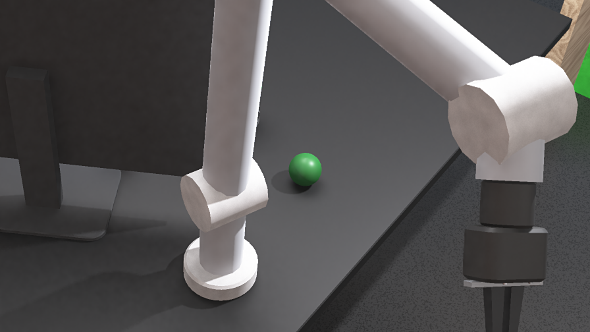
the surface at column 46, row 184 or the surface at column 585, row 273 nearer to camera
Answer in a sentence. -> The surface at column 46, row 184 sits closer.
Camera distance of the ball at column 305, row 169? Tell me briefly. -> About 1.62 metres.
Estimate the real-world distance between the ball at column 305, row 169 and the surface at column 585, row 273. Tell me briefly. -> Approximately 1.13 metres.
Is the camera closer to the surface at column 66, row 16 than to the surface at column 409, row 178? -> Yes
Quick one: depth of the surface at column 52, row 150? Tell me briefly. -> 1.47 metres, roughly.
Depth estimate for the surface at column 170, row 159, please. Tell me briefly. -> Maybe 1.50 metres.
